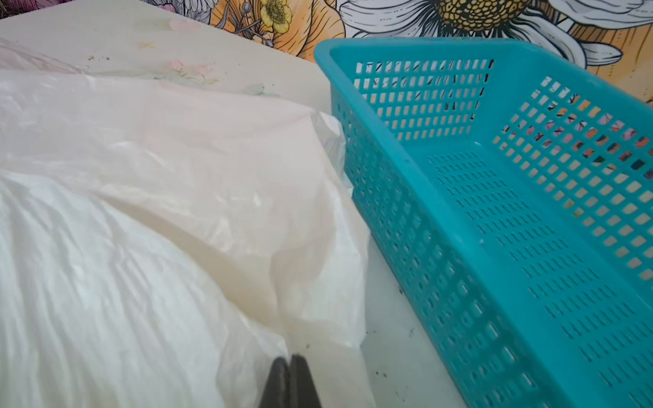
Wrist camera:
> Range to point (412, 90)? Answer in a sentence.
Point (412, 90) has a depth from the camera of 0.329 meters.
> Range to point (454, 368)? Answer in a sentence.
Point (454, 368) has a depth from the camera of 0.203 meters.
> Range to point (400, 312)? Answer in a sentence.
Point (400, 312) has a depth from the camera of 0.236 meters.
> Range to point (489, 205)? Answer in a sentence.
Point (489, 205) has a depth from the camera of 0.331 meters.
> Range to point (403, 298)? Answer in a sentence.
Point (403, 298) has a depth from the camera of 0.244 meters.
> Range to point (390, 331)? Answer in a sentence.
Point (390, 331) has a depth from the camera of 0.225 meters.
